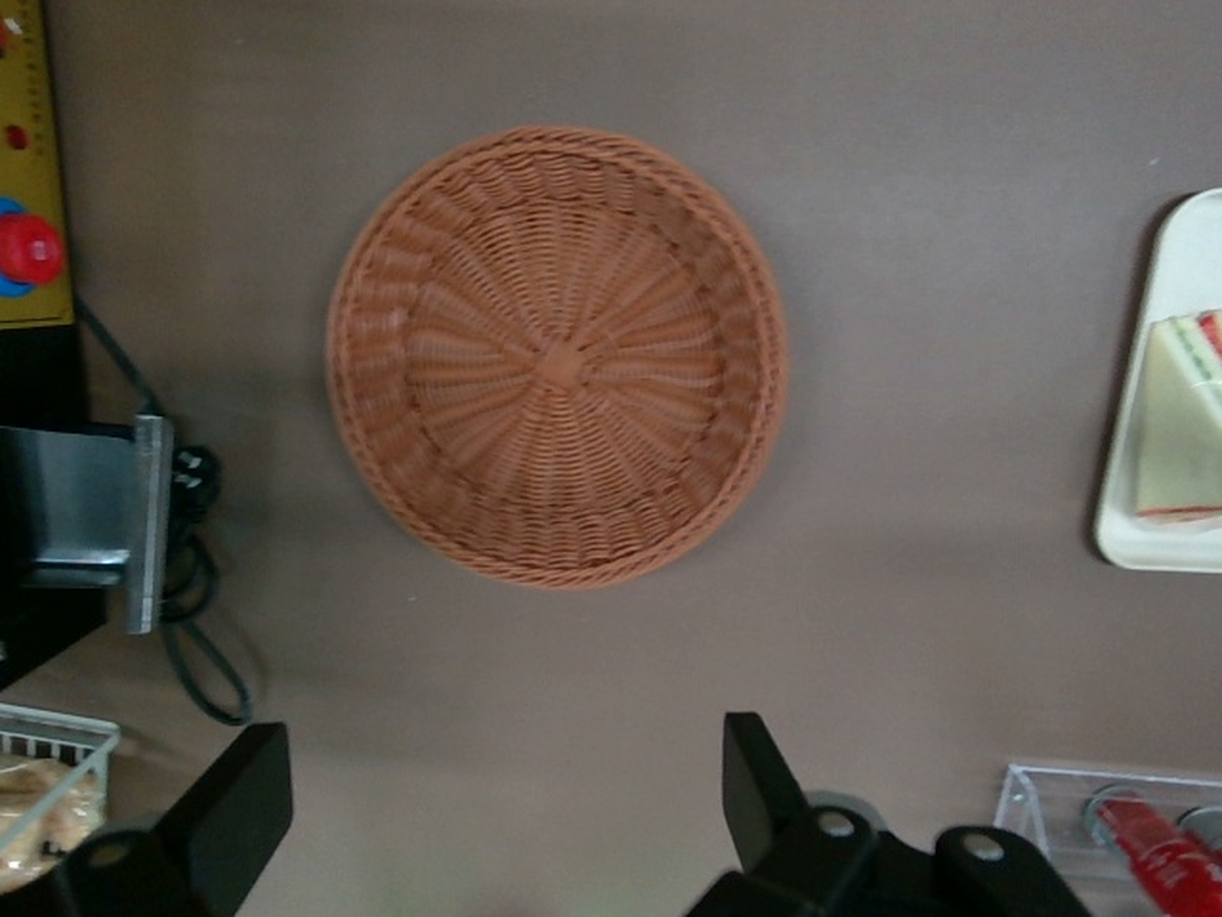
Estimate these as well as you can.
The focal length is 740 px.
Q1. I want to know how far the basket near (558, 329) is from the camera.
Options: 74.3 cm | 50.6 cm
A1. 50.6 cm

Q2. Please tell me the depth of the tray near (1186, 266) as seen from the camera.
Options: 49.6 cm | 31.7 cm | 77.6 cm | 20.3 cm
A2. 49.6 cm

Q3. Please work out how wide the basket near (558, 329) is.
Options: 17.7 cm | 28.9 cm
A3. 28.9 cm

